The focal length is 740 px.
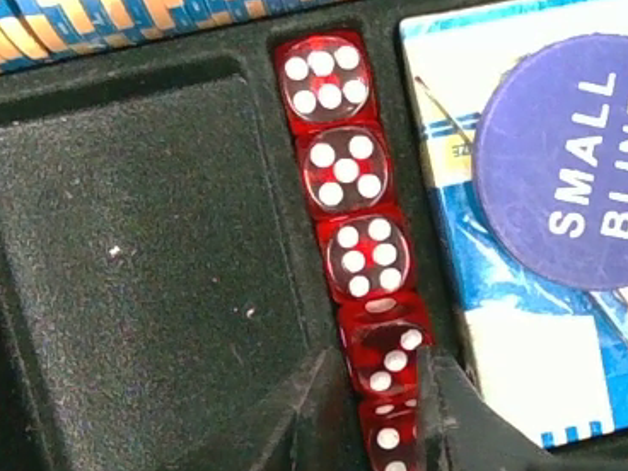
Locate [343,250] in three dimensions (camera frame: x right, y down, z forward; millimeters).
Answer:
(6, 3, 146)

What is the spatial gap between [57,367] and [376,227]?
81 millimetres

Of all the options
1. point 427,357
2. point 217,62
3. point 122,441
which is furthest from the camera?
point 122,441

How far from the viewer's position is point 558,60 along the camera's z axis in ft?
0.430

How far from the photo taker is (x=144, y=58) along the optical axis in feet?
0.487

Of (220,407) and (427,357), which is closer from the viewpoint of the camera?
(427,357)

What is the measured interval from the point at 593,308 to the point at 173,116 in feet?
0.322

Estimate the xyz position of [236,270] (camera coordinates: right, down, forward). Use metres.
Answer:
(-0.017, 0.008, 0.169)

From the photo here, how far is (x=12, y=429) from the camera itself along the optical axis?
0.167 m

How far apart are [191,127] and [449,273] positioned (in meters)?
0.065

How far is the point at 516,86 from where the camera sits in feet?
0.433

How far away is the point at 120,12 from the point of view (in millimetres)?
137

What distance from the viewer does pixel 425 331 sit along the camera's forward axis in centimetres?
14.8

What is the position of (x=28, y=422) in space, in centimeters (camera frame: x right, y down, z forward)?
(-6.3, 4.2, 17.2)

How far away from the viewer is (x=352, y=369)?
0.149m

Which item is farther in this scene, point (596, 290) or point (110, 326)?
point (110, 326)

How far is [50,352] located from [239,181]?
2.26 inches

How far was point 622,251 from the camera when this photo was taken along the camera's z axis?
132mm

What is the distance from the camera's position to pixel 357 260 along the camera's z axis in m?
0.145

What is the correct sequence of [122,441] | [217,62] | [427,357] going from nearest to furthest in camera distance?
[427,357] → [217,62] → [122,441]

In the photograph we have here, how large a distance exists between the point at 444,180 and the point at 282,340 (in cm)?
5.4

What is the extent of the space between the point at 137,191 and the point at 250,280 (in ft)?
0.102
